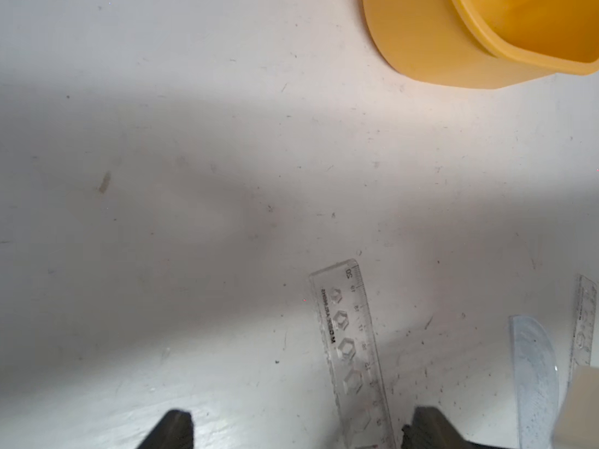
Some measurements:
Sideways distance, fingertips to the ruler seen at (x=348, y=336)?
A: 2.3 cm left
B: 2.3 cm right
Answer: B
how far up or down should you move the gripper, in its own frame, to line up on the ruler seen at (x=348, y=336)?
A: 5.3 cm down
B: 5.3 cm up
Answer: A
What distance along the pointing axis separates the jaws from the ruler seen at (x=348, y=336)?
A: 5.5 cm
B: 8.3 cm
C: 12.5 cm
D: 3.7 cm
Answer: B
